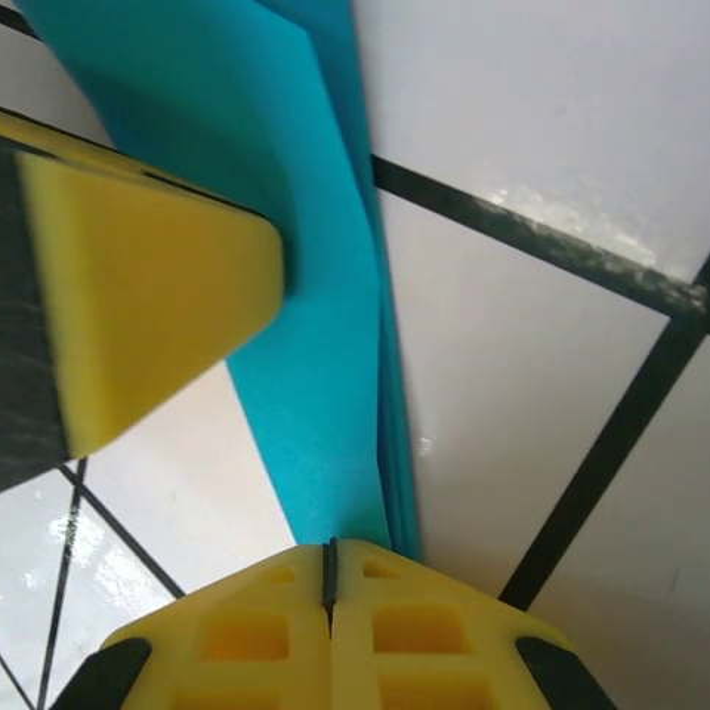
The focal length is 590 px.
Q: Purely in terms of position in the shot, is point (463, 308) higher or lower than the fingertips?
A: Point (463, 308) is higher in the shot.
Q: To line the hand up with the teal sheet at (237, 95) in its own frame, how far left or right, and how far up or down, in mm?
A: In gripper coordinates, pointing the fingers straight at the teal sheet at (237, 95) calls for a shift of 15 mm left and 69 mm up.
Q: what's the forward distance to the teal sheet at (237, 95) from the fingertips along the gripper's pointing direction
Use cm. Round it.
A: The gripper's remaining advance to be level with the teal sheet at (237, 95) is 4 cm.
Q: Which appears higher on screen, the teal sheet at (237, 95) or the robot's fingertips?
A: The teal sheet at (237, 95) is higher in the picture.
